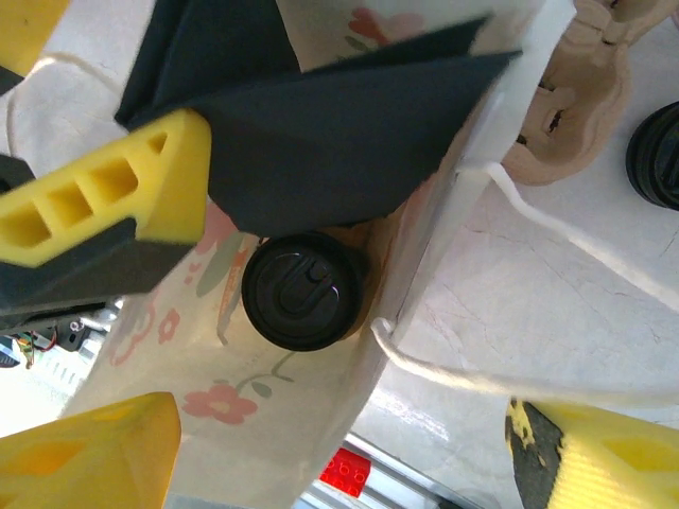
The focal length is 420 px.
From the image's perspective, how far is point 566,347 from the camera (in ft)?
1.277

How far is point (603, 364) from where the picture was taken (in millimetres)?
385

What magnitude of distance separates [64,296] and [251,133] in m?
0.069

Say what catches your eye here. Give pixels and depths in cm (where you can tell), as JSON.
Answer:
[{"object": "takeout coffee", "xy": [305, 291]}, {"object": "pulp cup carrier", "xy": [572, 97], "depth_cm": 33.2}, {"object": "string handle", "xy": [447, 374]}, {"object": "loose black lid", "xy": [658, 155], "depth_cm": 33.4}]

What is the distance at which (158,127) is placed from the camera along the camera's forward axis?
11.0cm

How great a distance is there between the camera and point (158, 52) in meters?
0.110

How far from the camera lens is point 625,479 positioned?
2.26 inches

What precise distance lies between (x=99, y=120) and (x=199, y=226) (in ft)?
1.329

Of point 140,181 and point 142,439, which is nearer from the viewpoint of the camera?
point 142,439

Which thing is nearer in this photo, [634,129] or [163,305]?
[163,305]

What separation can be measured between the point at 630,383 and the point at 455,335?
0.538 feet

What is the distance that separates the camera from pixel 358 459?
16.31 inches

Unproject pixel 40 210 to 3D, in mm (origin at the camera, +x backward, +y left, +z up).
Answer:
(-102, 72, 11)

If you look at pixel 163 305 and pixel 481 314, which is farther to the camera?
pixel 481 314

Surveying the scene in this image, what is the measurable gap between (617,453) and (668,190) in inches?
14.60

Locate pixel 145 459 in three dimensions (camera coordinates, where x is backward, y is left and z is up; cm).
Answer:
(-7.9, 3.6, -3.9)

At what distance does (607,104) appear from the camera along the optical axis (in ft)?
0.972

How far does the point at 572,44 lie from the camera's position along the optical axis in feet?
0.971
